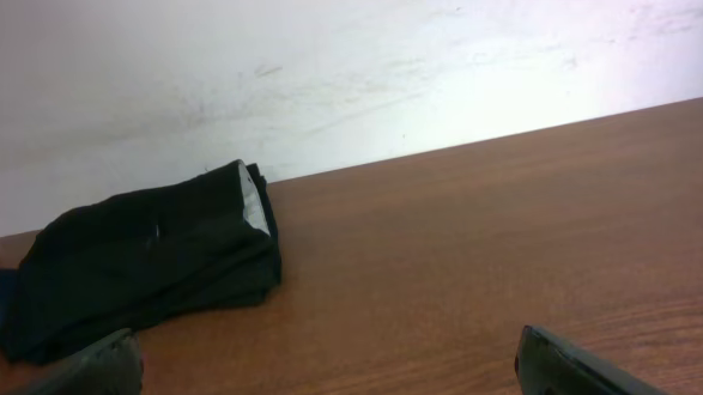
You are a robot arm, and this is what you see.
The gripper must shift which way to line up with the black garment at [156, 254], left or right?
left
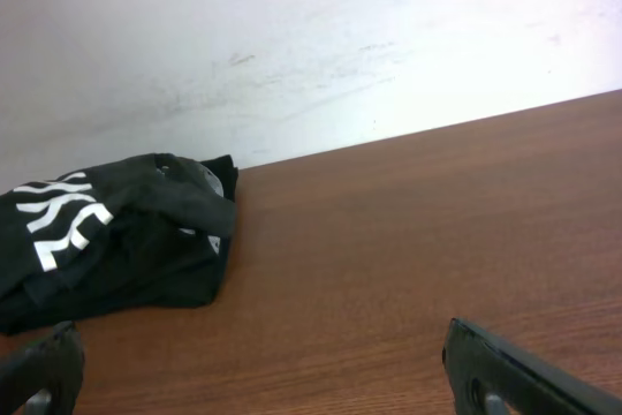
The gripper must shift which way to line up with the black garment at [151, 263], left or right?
left
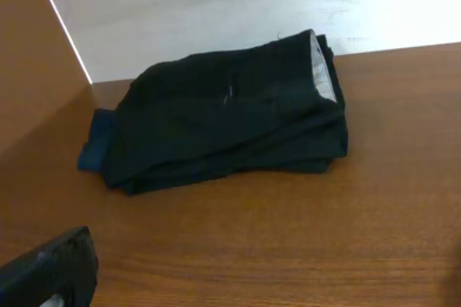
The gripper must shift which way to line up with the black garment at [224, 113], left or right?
left
